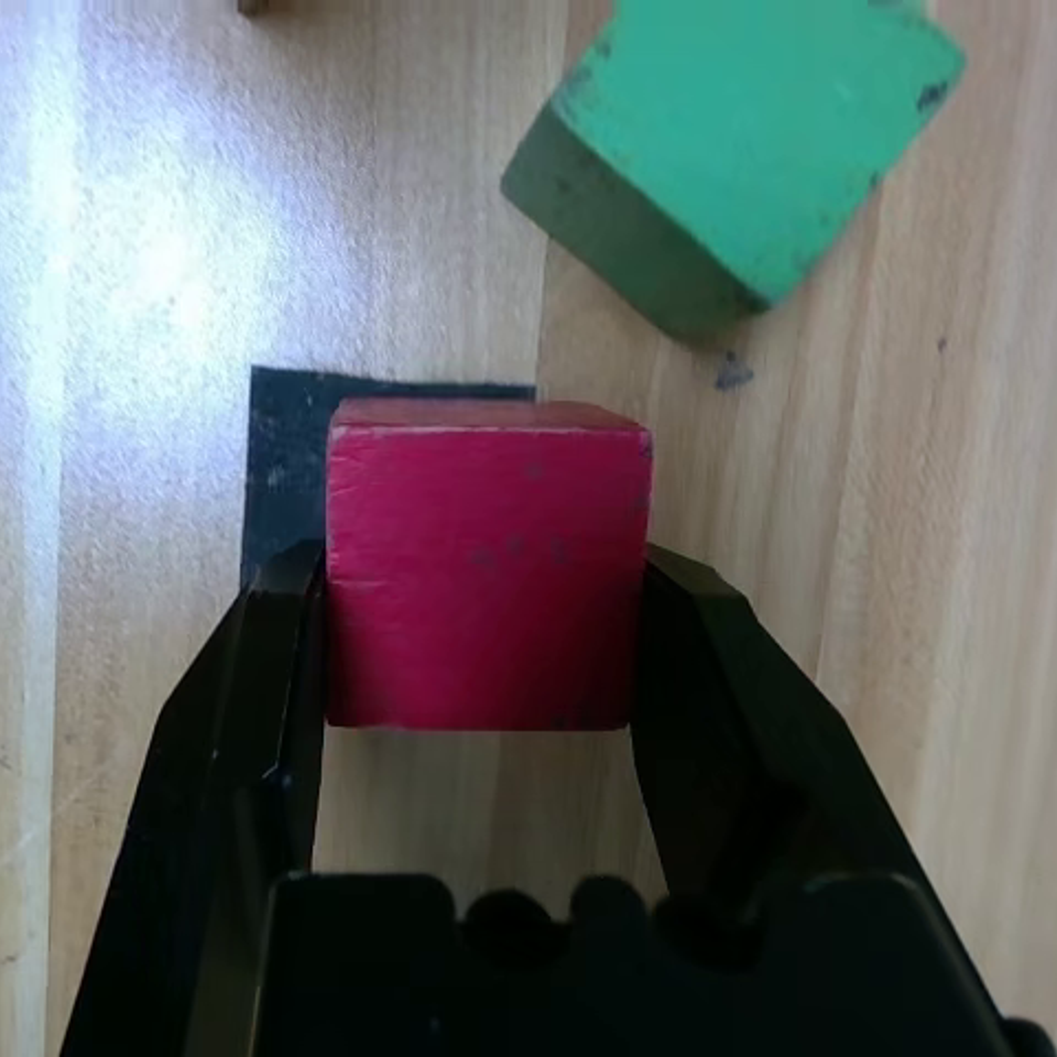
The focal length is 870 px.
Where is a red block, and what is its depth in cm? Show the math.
Position in the image: (487, 562)
Edge pixels: (327, 564), (644, 564)
Size in pixels = 644 - 327 = 317 px
Physical size ≈ 4.0 cm
Distance from the camera = focal length · physical size / size in pixels = 870 · 4.0 / 317 = 11.0 cm
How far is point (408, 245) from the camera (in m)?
0.15
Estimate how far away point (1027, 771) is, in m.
0.16
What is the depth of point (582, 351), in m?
0.15
